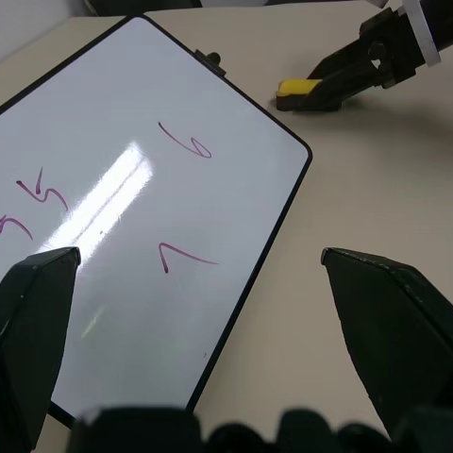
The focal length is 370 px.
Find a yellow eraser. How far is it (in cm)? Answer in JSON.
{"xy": [290, 87], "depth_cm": 38.3}
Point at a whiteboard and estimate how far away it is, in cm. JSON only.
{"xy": [132, 158], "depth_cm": 24.6}
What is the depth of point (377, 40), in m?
0.319
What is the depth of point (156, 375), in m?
0.196
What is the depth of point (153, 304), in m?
0.212
